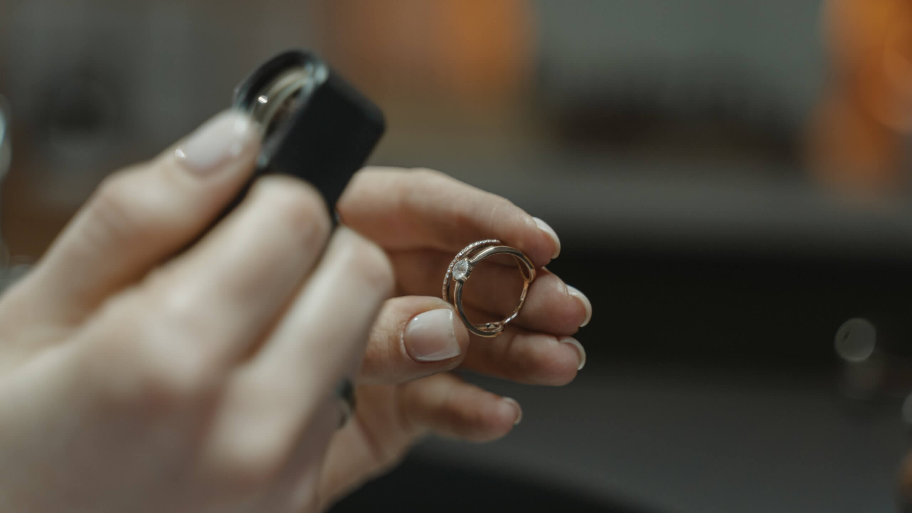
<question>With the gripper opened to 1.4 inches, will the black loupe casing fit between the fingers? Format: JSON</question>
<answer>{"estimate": true}</answer>
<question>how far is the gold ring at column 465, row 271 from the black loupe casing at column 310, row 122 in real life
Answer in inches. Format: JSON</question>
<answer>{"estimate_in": 2.6}</answer>
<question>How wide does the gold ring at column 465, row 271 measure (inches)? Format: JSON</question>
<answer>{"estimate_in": 0.7}</answer>
